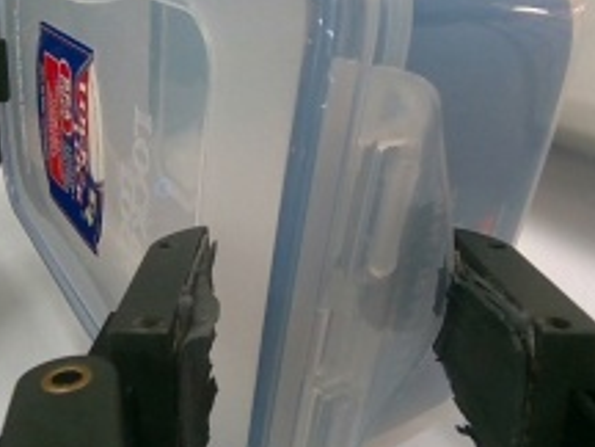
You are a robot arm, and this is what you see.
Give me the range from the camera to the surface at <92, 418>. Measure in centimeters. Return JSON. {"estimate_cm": 5.9}
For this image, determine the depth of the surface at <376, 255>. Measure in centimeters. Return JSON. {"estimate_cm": 9.9}
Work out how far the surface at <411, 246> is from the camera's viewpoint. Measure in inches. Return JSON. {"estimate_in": 4.1}
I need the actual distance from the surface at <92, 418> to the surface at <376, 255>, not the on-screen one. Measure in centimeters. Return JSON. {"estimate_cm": 5.4}
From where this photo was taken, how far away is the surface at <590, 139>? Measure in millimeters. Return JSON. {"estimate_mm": 279}
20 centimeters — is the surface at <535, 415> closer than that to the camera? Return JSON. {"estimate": true}
